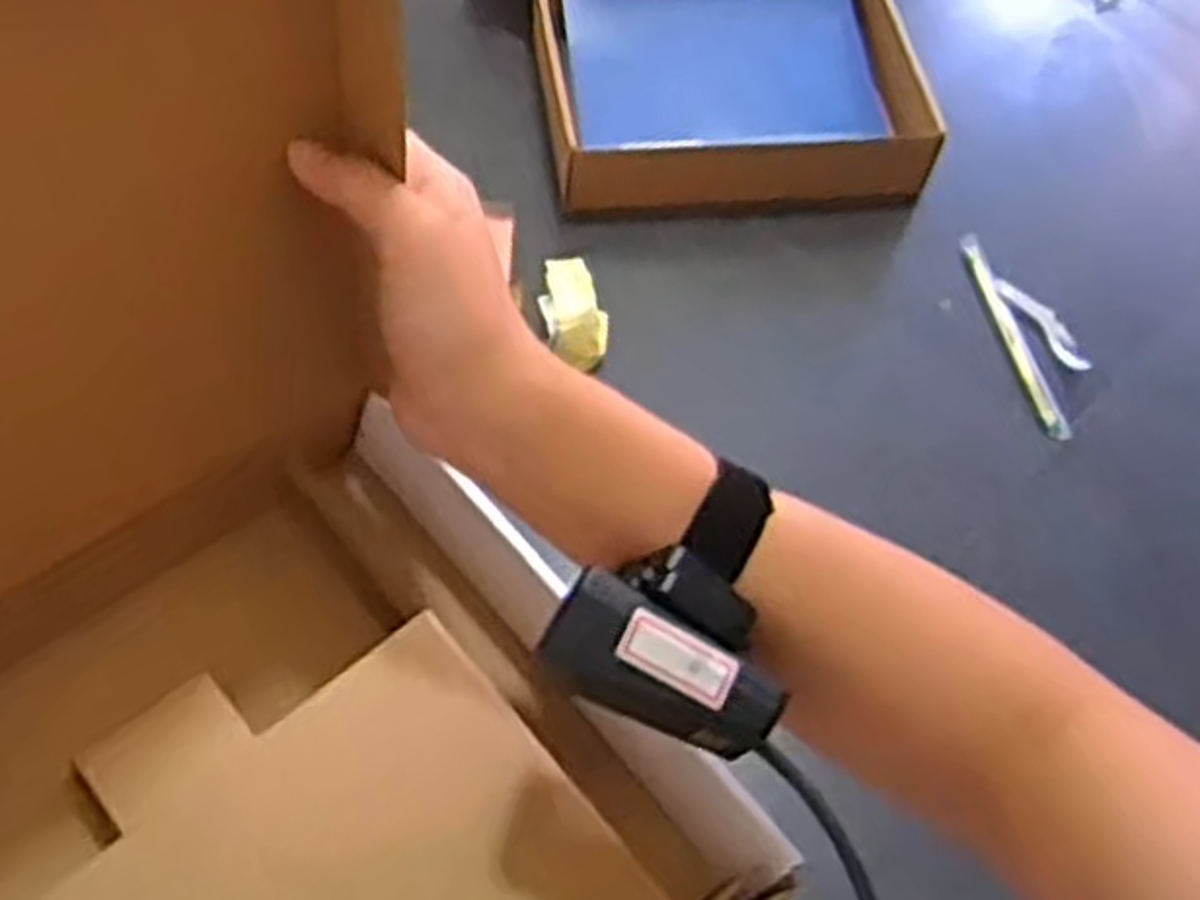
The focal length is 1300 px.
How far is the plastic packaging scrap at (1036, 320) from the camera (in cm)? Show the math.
Edge pixels: (969, 235), (1069, 440)
Physical size ≈ 20.5 cm
Apparent size = √((1069 − 969)² + (440 − 235)²) = 228 px
Distance = focal length × physical size / apparent size = 1300 × 20.5 / 228 = 116.9 cm
